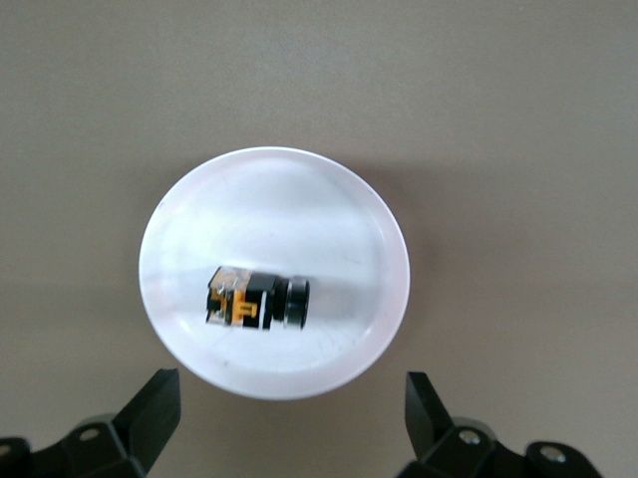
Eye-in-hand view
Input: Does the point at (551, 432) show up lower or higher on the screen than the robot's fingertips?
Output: lower
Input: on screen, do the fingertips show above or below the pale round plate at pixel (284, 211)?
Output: below
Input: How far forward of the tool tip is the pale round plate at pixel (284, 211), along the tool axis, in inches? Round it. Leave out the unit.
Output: 4
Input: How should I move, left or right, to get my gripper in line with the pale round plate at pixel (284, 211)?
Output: left
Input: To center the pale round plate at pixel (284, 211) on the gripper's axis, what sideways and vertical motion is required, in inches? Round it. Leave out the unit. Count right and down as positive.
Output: -1, -3
